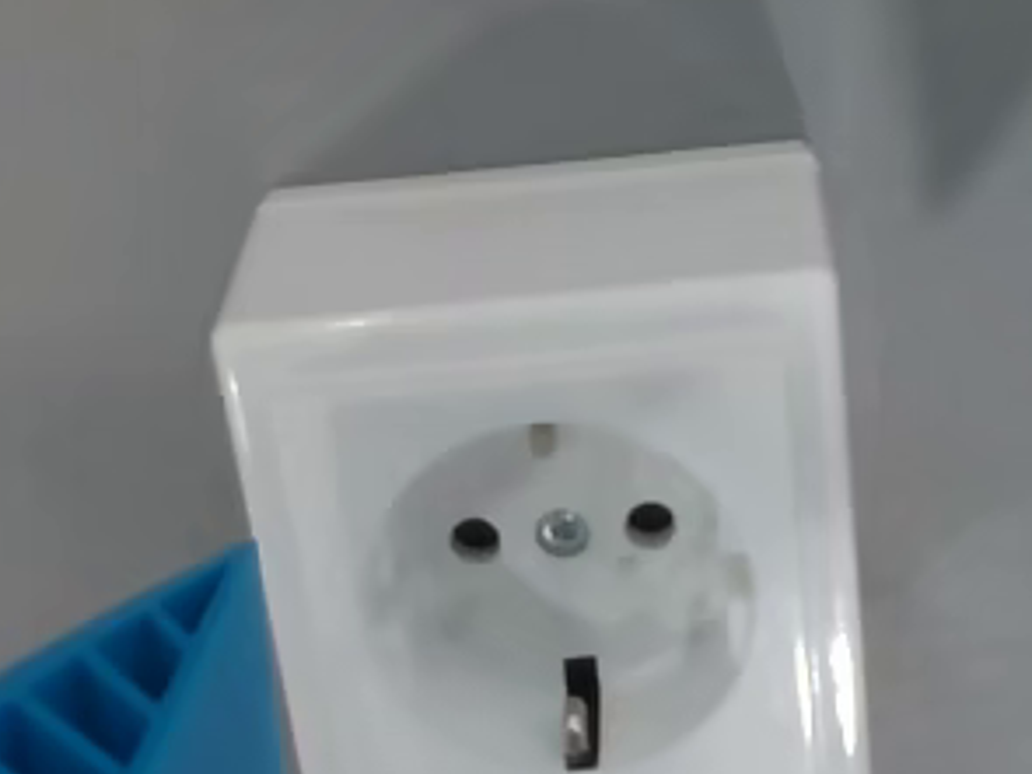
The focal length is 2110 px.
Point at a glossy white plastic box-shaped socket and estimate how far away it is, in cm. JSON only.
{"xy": [536, 397], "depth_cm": 20.5}
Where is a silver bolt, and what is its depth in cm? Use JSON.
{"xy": [557, 530], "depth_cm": 23.0}
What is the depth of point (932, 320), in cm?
25.4
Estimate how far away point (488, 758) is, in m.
0.227
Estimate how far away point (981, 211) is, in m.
0.248
